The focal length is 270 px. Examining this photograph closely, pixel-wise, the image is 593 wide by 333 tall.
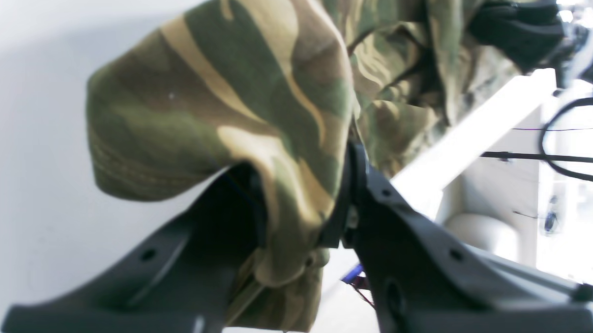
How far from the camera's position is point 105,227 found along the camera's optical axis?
0.150 meters

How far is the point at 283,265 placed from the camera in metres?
0.088

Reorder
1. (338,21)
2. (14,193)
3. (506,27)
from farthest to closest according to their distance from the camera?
1. (506,27)
2. (338,21)
3. (14,193)

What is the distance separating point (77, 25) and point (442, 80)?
274 millimetres

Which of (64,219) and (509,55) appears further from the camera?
(509,55)

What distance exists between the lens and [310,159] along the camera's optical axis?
0.082 m

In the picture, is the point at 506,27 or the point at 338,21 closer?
the point at 338,21

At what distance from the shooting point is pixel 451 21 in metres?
0.250

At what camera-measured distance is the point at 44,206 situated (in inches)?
5.33

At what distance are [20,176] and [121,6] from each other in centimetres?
9.6

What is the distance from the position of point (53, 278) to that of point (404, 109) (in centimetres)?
26.1

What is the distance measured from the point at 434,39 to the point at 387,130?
10.3cm

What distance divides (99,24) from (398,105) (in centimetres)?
20.8

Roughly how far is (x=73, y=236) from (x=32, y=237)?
16 mm

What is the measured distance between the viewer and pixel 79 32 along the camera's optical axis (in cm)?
13.1

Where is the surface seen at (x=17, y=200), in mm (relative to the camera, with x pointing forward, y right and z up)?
(130, -134, -16)

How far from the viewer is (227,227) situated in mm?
82

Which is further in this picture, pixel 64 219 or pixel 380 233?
pixel 64 219

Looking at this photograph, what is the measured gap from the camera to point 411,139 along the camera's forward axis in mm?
246

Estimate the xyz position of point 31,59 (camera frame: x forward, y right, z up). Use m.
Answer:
(0.124, -0.121, 0.049)

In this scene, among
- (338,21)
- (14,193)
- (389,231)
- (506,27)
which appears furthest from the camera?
(506,27)

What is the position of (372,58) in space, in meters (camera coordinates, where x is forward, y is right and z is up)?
(0.227, 0.066, 0.093)

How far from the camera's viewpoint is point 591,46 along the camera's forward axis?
0.274 meters
